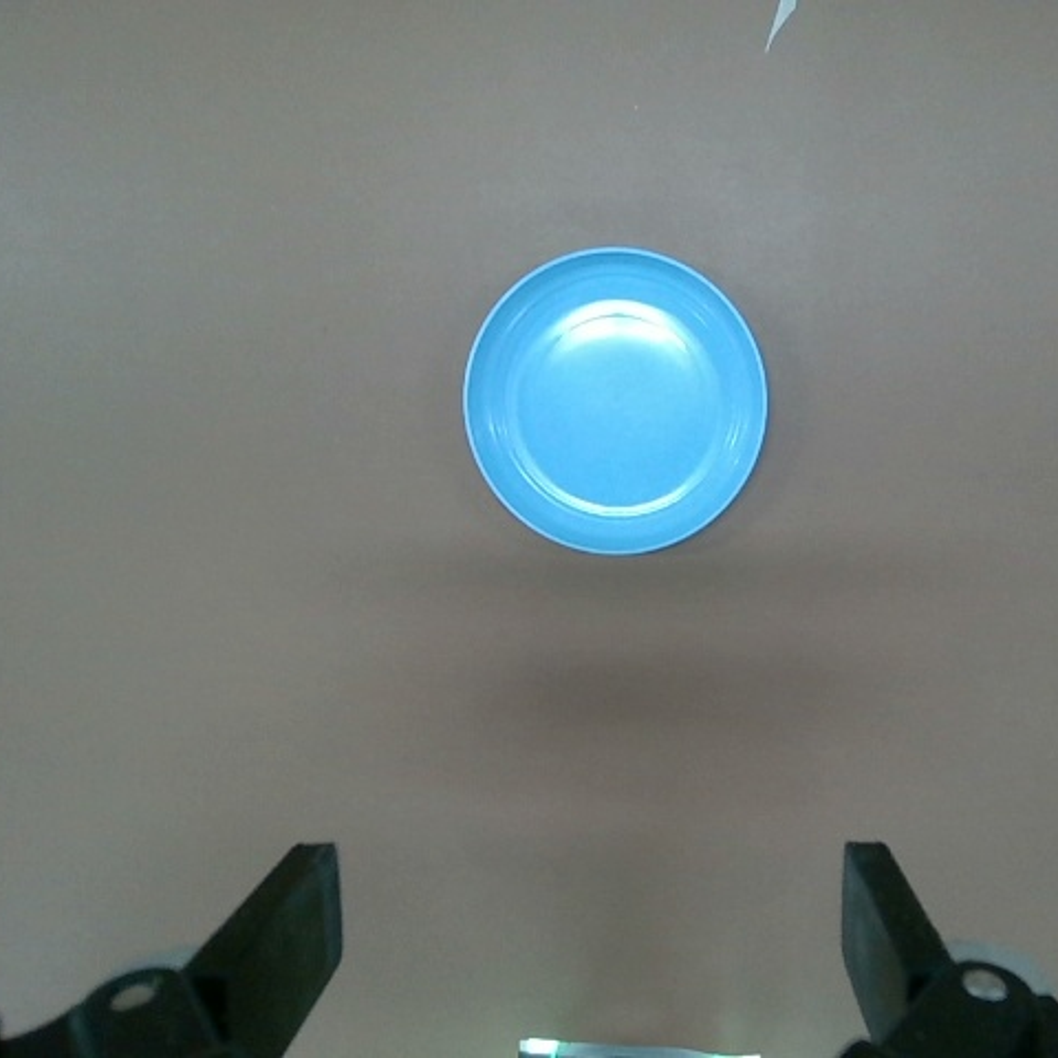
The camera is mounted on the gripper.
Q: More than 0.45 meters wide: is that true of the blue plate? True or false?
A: false
